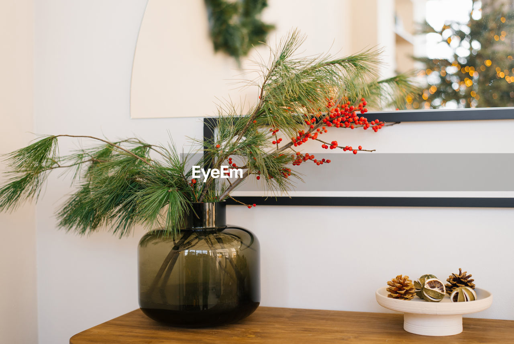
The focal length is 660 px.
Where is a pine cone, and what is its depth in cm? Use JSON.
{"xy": [401, 288], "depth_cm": 118.4}
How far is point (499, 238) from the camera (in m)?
1.284
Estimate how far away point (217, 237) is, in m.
1.193
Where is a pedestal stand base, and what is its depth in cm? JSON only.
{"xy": [433, 324], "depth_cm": 115.1}
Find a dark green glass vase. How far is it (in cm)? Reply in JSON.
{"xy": [200, 271], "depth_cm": 116.7}
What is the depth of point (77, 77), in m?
1.518
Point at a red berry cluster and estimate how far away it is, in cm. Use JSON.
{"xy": [349, 116], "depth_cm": 121.8}
